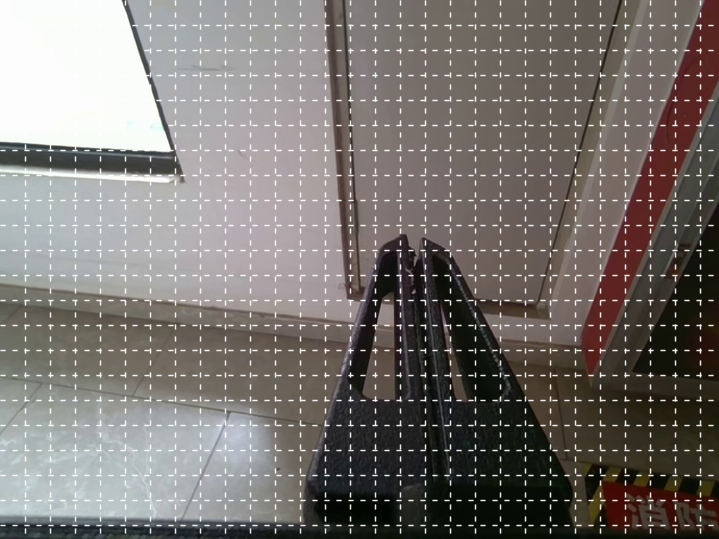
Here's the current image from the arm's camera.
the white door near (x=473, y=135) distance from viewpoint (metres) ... 1.06
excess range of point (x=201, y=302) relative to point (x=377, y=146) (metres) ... 0.44
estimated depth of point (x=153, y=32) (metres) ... 1.02
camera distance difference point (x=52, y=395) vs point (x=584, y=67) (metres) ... 0.51
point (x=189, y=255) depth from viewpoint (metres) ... 1.43
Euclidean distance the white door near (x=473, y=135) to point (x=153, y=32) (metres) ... 0.70
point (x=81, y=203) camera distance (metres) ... 1.38
